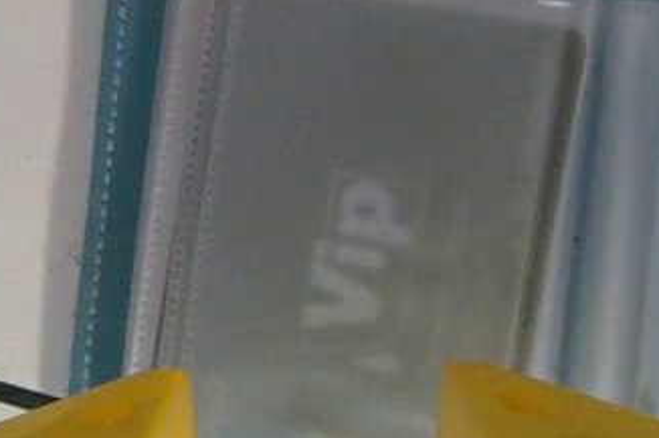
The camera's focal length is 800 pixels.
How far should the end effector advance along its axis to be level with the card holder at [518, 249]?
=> Close to 3.3cm.
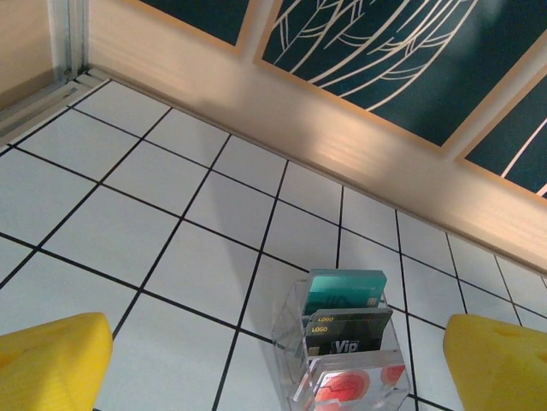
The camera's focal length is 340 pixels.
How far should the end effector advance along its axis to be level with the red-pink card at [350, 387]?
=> Close to 11.6cm.
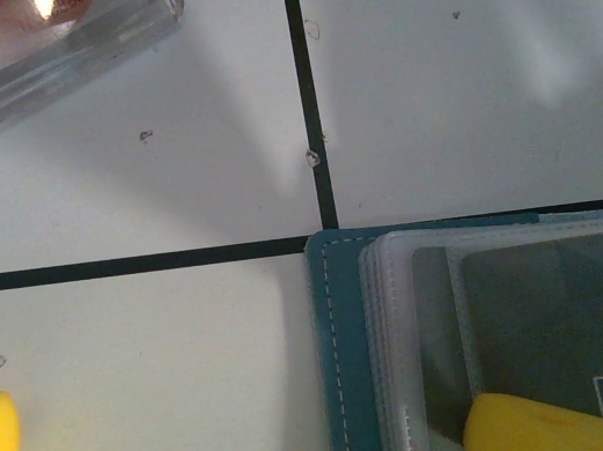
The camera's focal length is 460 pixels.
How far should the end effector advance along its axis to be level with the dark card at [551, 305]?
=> Close to 1.3cm.
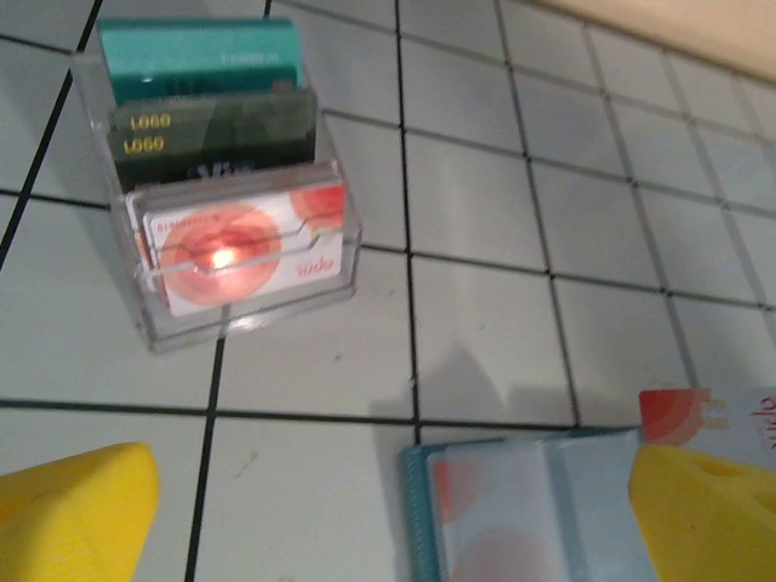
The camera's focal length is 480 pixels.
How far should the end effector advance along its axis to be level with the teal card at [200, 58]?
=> Close to 16.7cm.
